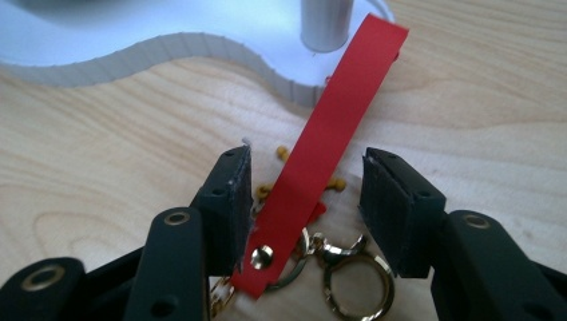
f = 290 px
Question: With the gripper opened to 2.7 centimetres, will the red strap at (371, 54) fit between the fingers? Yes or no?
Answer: yes

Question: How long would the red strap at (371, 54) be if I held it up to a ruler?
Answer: 10.5 centimetres

